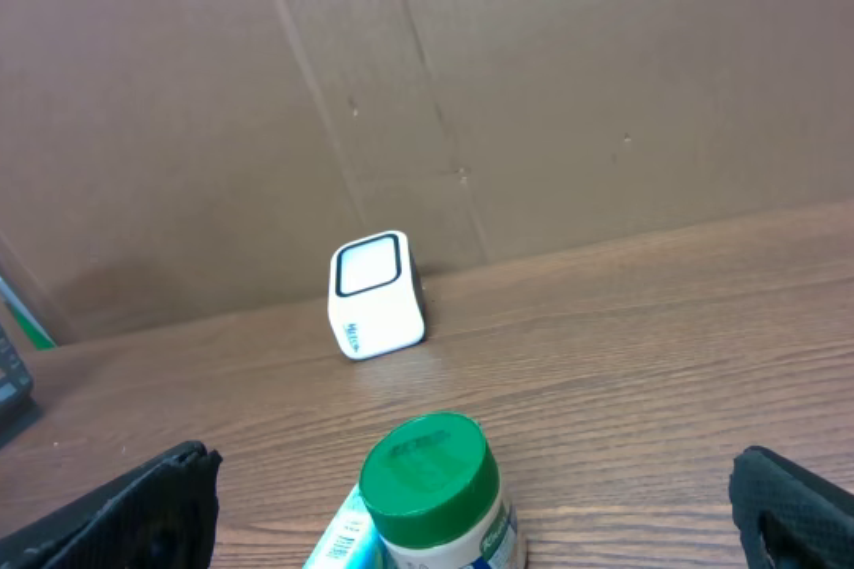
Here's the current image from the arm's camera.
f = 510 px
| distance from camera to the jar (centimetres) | 22.5 |
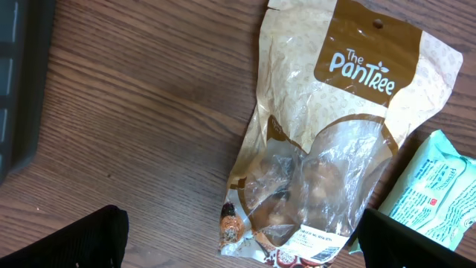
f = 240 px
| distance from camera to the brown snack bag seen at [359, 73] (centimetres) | 16.0 |
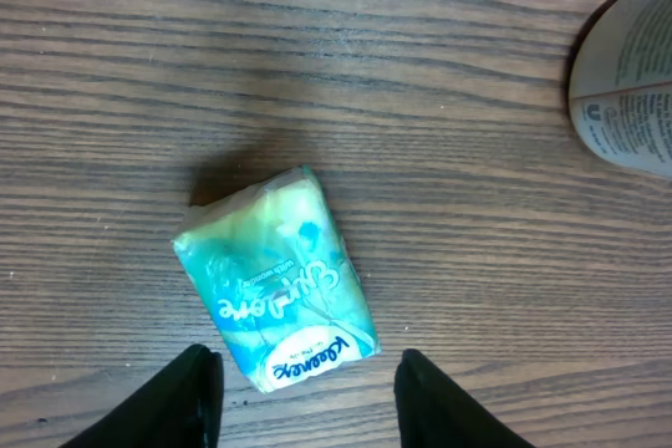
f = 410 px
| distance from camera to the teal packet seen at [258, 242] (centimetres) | 12.5 |
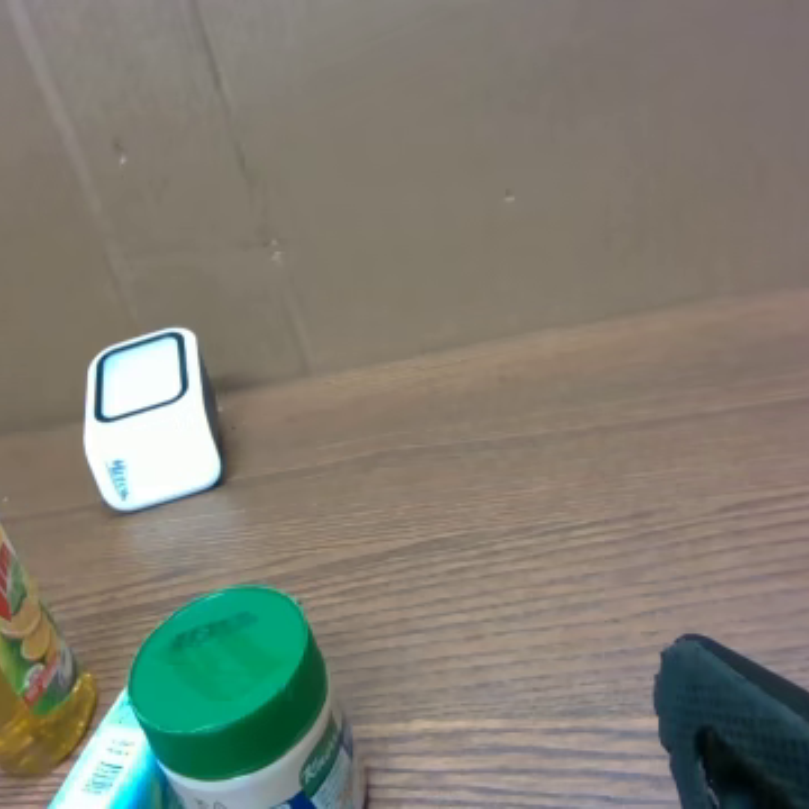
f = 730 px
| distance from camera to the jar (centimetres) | 22.9 |
